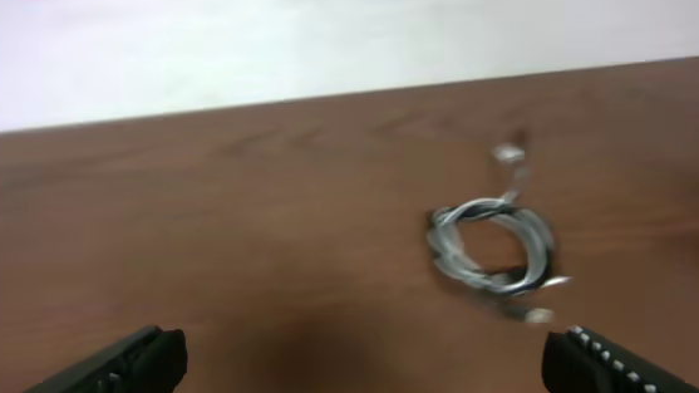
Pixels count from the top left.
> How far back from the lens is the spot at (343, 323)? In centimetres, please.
around 35.9 cm
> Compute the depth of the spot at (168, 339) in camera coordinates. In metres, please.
around 0.088 m
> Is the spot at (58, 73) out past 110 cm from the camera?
no
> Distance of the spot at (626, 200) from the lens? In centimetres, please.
around 46.2 cm
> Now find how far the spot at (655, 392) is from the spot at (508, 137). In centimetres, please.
around 52.4 cm
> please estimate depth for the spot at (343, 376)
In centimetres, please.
around 32.6 cm
